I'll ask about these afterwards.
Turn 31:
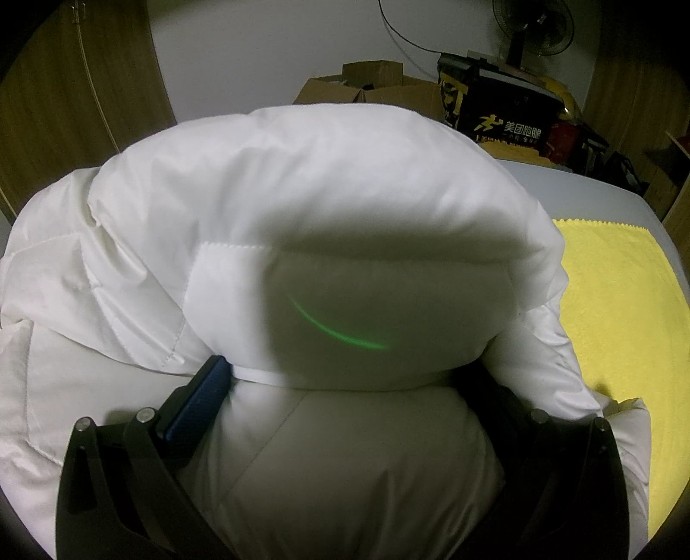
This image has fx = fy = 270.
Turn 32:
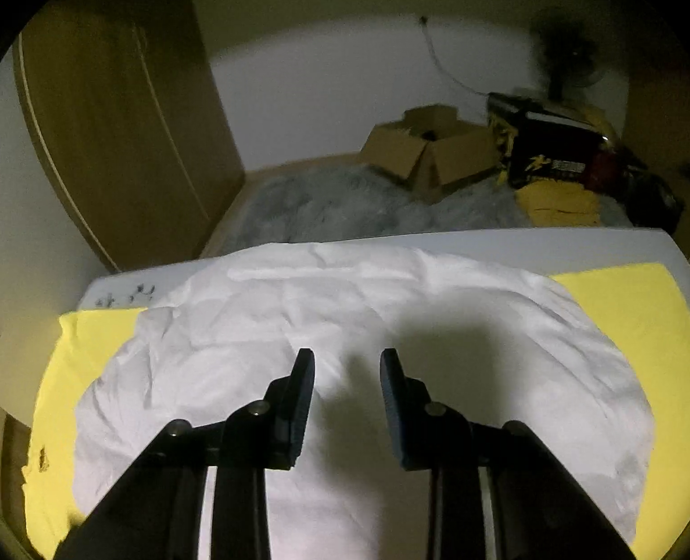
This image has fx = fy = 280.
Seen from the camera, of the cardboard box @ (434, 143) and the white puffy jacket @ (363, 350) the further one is the cardboard box.
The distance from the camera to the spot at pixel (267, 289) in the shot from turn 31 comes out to 7.4cm.
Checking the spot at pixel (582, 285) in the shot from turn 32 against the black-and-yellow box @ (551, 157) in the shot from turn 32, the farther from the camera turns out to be the black-and-yellow box @ (551, 157) in the shot from turn 32.
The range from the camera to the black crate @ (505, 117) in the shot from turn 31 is 80.5cm.
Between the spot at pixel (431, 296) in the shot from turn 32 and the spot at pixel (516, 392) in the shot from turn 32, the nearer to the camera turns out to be the spot at pixel (516, 392) in the shot from turn 32.
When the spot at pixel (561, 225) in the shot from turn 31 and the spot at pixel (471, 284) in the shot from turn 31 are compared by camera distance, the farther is the spot at pixel (561, 225) in the shot from turn 31.
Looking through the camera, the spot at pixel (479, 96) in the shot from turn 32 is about 109.8cm away.
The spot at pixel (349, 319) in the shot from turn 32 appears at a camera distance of 22.5cm.
